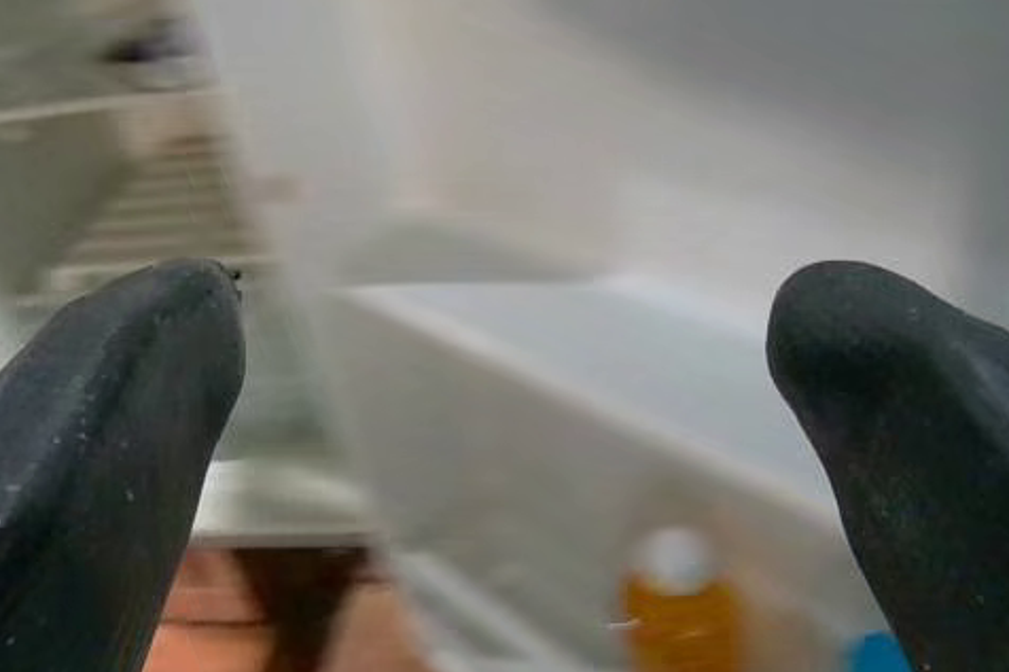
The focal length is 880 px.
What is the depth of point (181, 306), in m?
0.083
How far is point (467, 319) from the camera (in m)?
0.432
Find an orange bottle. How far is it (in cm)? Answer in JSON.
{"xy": [677, 600], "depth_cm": 45.7}
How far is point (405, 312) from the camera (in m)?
0.454
